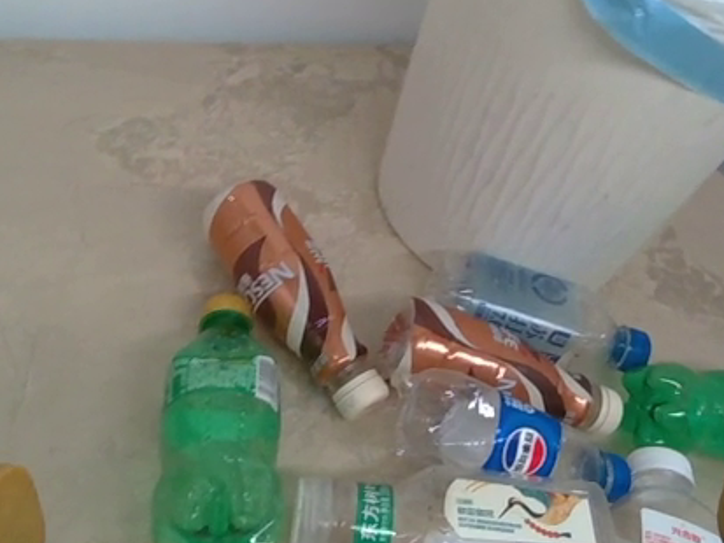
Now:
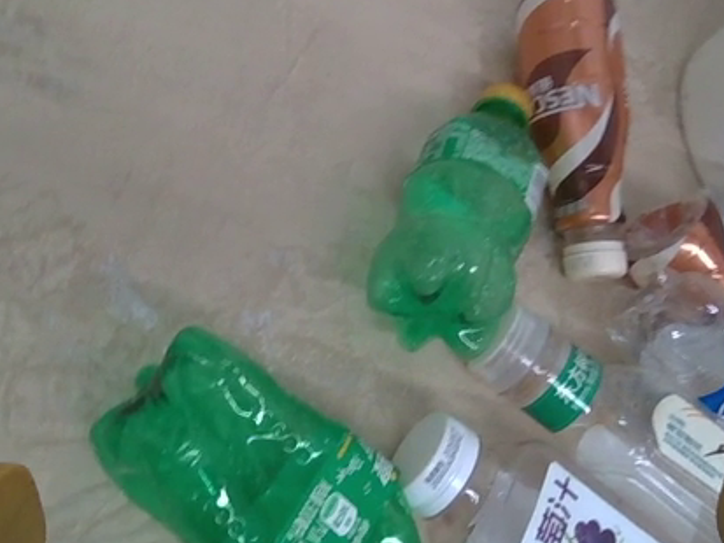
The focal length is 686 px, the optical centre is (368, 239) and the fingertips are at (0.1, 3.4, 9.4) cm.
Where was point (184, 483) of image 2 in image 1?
out of view
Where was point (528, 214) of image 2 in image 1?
[266, 405]
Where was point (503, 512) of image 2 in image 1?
out of view
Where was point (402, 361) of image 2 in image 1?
out of view
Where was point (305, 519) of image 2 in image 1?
out of view
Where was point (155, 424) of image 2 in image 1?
out of view
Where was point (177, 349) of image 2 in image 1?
out of view
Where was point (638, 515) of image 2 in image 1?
out of view
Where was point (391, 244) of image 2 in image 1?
[158, 499]
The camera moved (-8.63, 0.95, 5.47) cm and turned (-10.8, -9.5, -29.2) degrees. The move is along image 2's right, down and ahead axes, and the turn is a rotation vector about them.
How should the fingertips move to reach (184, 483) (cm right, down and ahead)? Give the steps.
In image 1: out of view, so can't triangulate
Estimated depth ≈ 22.2 cm
Right of the camera = (x - centre x) * depth / focal length = (184 - 368) * 22.2 / 686 = -6.0 cm
Down from the camera = (y - centre y) * depth / focal length = (483 - 239) * 22.2 / 686 = 7.9 cm
Offset = (right, down, depth) - fingertips = (-6.0, 7.9, 22.2) - (0.1, 3.4, 9.4) = (-6.1, 4.5, 12.8) cm
Between the fingers? no
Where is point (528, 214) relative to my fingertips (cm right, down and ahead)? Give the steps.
In image 1: (266, 405)
Lens distortion: small
Without the rotation = (266, 405) rotated by (10.8, 9.5, 29.2) degrees = (343, 236)
Shift in x = 343 - 528 = -185 px
Pixels from centre = 343 - 368 = -25 px
Depth = (focal length * move right - pixels from centre * move ahead) / shift = (686 * (-8.63) - (-25) * 5.47) / (-185) = (-5920.18 - (-136.75)) / (-185) = -5783.43 / (-185) = 31.3 cm
Right of the camera = (x - centre x) * depth / focal length = (528 - 368) * 31.3 / 686 = 7.3 cm
Down from the camera = (y - centre y) * depth / focal length = (214 - 239) * 31.3 / 686 = -1.1 cm
Offset = (right, down, depth) - fingertips = (7.3, -1.1, 31.3) - (0.1, 3.4, 9.4) = (7.2, -4.5, 21.9) cm
Between the fingers? no
